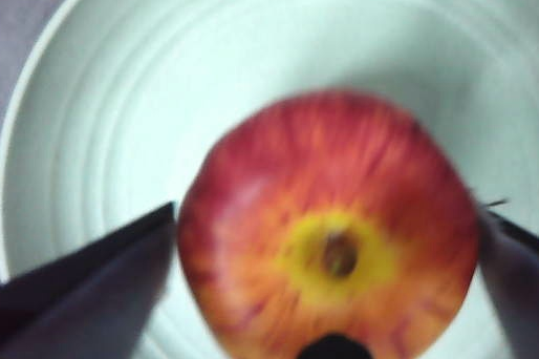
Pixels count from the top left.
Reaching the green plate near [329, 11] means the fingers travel 1 mm to the right, 50 mm up and 51 mm forward.
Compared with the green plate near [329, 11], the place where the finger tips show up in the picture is lower.
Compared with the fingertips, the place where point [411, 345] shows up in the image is lower.
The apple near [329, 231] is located 41 mm from the end effector's fingertips.
